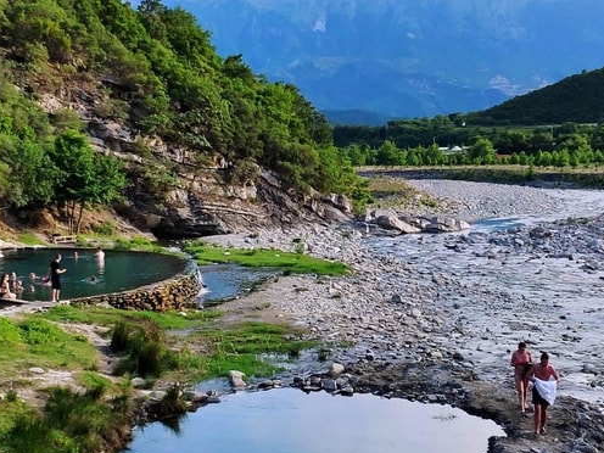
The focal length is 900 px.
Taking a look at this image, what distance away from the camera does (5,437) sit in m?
17.7

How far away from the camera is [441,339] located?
28511 millimetres

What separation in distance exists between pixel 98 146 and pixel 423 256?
2539 centimetres

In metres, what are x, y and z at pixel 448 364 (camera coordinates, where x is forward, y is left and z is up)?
(24.71, -4.05, -3.80)

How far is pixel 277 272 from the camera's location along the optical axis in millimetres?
43087

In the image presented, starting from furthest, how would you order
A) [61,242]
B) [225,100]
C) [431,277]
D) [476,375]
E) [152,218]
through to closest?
[225,100], [152,218], [61,242], [431,277], [476,375]

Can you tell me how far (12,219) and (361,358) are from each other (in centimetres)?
3289

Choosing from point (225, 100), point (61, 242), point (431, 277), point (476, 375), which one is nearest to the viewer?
point (476, 375)

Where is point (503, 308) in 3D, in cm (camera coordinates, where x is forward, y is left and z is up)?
(3374, -760, -309)

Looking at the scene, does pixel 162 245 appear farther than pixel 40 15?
No

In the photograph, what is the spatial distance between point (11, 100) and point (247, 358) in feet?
128

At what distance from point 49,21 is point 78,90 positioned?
5831 millimetres

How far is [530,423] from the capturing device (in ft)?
64.0

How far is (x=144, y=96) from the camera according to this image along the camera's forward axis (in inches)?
2793

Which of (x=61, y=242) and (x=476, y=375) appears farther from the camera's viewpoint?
(x=61, y=242)

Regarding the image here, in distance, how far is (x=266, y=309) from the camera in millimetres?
33460

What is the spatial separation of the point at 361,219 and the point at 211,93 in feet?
52.7

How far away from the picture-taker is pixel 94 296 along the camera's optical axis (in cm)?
3341

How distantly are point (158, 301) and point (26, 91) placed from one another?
35.9 metres

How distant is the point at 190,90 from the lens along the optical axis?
73520 millimetres

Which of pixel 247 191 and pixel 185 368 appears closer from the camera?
pixel 185 368

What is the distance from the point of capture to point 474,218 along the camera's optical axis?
7875cm

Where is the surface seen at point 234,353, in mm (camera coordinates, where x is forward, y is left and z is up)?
(26931, 2007, -3790)
